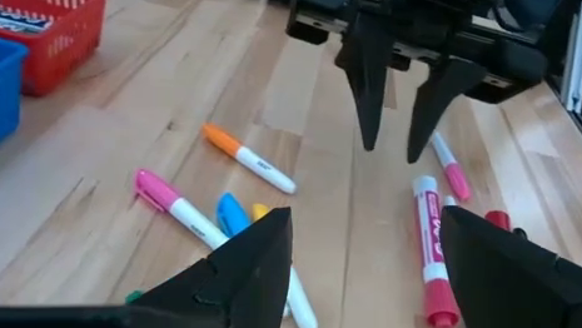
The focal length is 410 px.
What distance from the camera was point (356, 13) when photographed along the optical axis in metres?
0.26

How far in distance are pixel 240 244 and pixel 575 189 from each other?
15.25 inches

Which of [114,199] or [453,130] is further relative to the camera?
[453,130]

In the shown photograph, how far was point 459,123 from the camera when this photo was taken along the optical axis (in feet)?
1.33

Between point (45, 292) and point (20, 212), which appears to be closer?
point (45, 292)

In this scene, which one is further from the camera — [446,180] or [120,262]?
[446,180]

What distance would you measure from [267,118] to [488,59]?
7.22 inches

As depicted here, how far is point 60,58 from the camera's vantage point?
12.77 inches

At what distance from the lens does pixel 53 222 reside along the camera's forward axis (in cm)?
24.4

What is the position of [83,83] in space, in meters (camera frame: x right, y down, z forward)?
(-0.168, -0.066, 0.347)

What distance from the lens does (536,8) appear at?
1999 millimetres

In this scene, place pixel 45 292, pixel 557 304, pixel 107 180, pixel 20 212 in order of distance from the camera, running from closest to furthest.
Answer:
pixel 557 304, pixel 45 292, pixel 20 212, pixel 107 180

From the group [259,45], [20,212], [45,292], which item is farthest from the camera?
[259,45]

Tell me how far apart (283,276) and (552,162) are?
393 mm

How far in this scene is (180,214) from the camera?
0.25 metres

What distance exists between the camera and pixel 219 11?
0.50 metres

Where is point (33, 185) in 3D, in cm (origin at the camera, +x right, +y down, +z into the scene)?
(-15.5, 1.3, 26.1)

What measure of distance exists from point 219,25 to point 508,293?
461mm

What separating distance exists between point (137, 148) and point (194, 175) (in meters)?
0.05

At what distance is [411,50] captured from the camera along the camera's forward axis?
11.09 inches

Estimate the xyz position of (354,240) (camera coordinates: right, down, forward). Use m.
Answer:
(0.043, 0.051, 0.268)

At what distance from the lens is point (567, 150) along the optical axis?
0.40 metres

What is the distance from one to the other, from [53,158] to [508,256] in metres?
0.29
